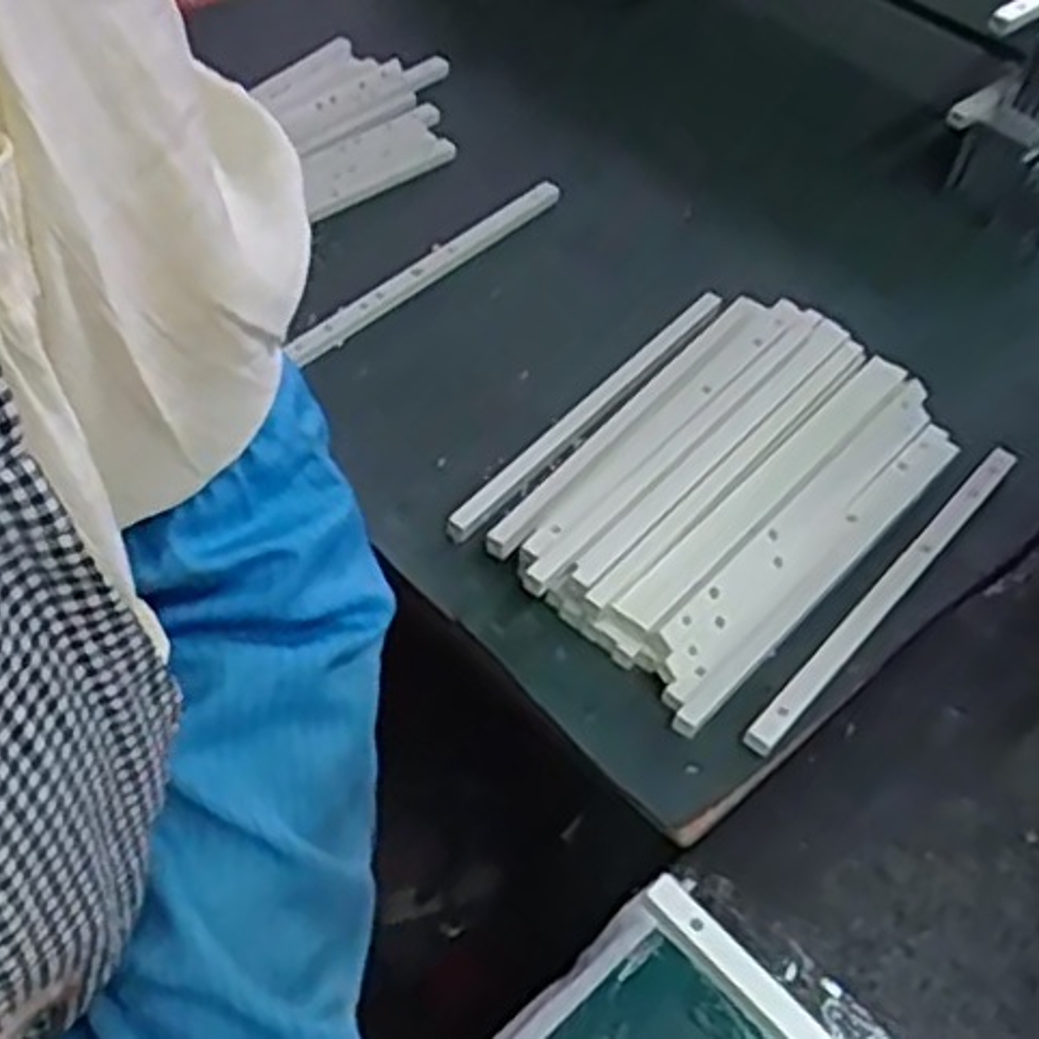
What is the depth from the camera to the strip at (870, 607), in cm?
61.8
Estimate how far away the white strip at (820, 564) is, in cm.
62.0
